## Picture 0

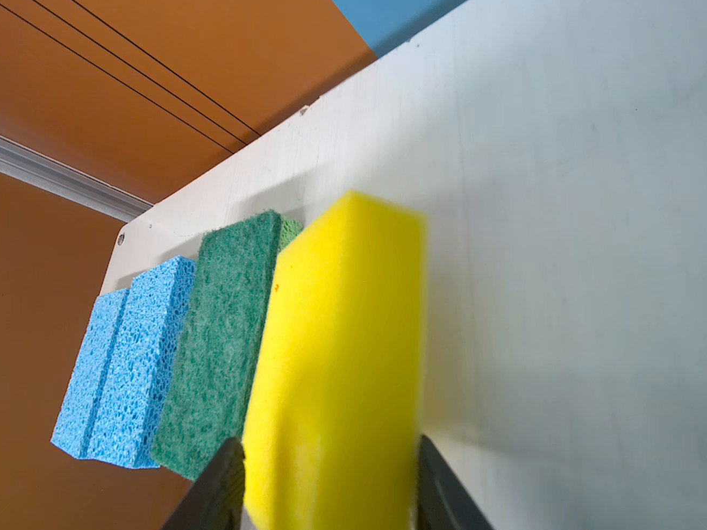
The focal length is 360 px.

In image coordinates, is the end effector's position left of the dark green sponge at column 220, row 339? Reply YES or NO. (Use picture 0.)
NO
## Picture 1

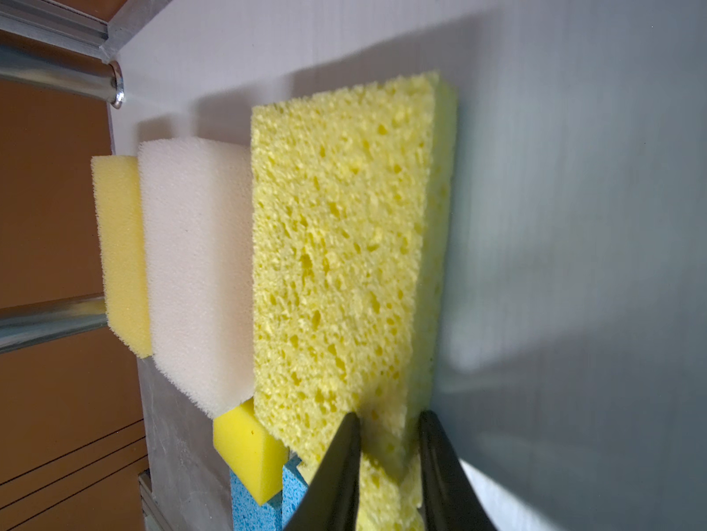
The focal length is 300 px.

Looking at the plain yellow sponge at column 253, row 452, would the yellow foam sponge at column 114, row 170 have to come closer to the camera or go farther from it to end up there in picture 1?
Farther
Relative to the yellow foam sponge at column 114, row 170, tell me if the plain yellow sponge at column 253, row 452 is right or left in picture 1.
Right
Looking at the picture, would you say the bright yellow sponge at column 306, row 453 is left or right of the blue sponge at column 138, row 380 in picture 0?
Right
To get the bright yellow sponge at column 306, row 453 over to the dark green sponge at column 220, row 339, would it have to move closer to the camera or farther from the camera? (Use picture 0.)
Farther
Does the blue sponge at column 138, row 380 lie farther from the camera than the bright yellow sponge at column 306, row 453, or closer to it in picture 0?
Farther
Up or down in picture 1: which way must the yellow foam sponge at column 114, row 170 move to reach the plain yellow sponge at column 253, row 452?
Down
